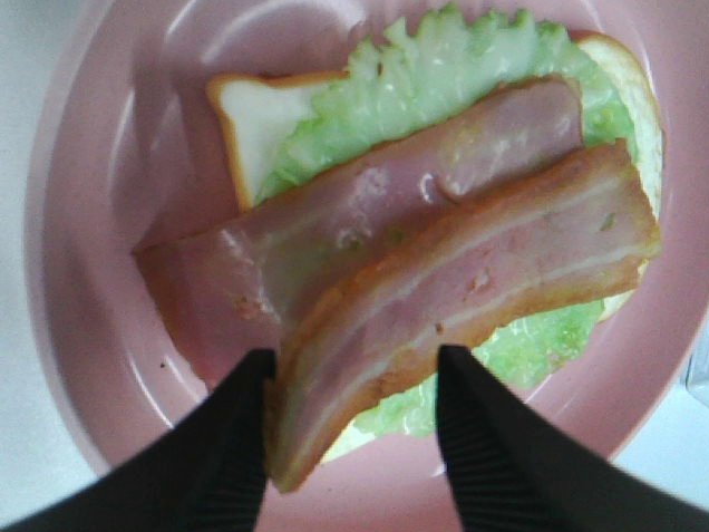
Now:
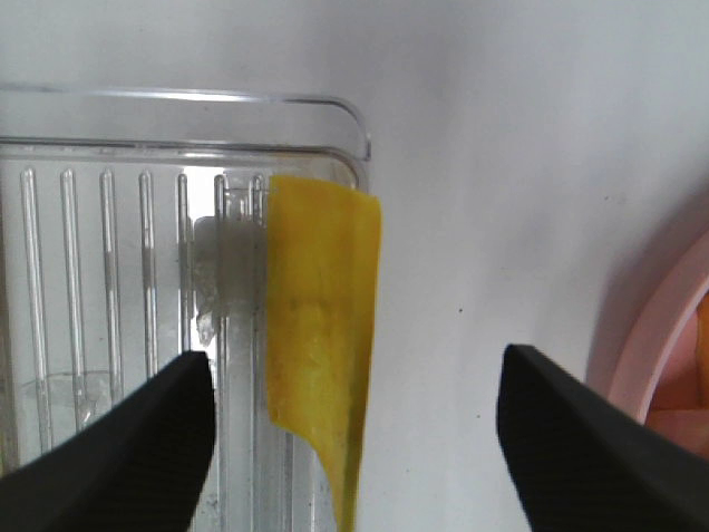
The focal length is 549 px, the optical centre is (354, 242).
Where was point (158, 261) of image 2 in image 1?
out of view
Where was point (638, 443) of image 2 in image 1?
on the gripper
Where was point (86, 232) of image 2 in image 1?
out of view
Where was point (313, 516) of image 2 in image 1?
out of view
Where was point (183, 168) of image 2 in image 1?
out of view
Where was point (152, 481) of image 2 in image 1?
on the gripper
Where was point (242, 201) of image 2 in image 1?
out of view
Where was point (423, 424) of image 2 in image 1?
out of view
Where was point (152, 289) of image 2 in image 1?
out of view
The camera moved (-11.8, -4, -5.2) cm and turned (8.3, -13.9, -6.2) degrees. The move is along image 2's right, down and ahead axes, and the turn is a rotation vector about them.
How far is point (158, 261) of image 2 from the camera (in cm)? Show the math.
Match in image 1: out of view, so can't triangulate
Estimated depth ≈ 17.6 cm
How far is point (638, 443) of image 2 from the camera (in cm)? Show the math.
Match in image 1: it moves with the camera, so can't triangulate
Estimated depth ≈ 8.0 cm
